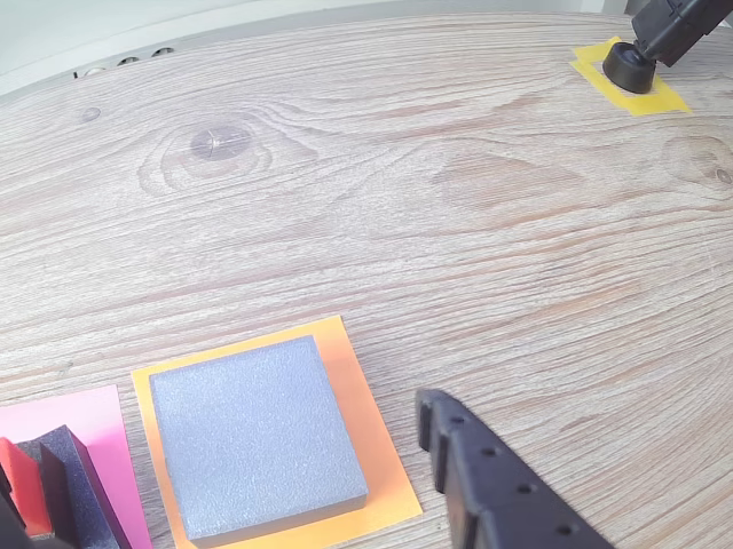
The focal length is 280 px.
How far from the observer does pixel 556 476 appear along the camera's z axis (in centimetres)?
23.6

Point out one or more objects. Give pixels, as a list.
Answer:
- grey slab [252,435]
- tiny red cube [13,491]
- pink paper [69,418]
- orange paper square [372,423]
